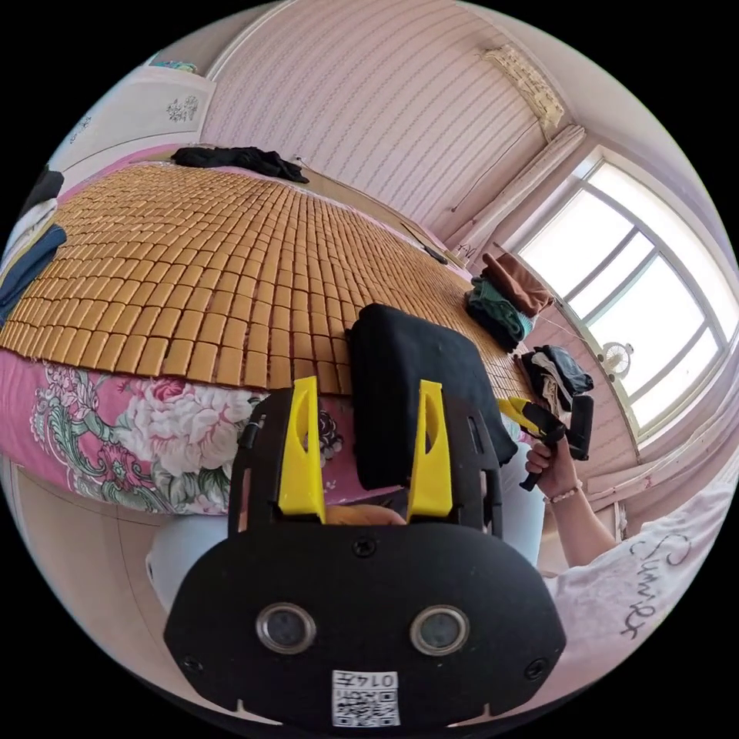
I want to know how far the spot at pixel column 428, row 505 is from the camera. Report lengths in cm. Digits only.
6.2
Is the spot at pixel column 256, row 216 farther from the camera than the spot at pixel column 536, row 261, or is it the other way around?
spot at pixel column 536, row 261
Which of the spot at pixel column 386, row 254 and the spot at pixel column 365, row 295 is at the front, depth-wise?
spot at pixel column 365, row 295
